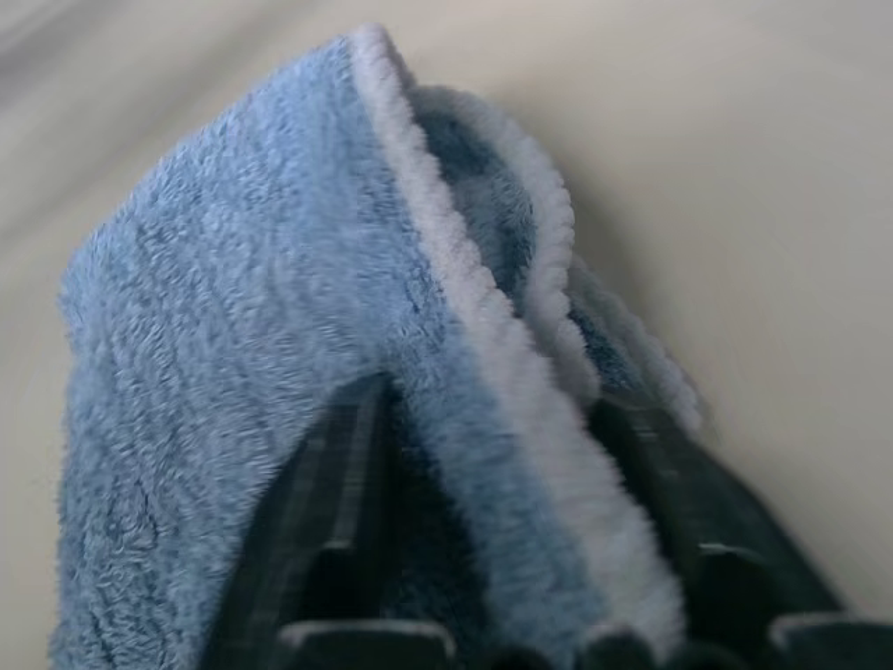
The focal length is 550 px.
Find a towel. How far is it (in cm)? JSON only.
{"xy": [364, 222], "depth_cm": 9.8}
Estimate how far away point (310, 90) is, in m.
0.108
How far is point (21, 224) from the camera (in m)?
0.203
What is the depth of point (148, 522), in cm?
9.5
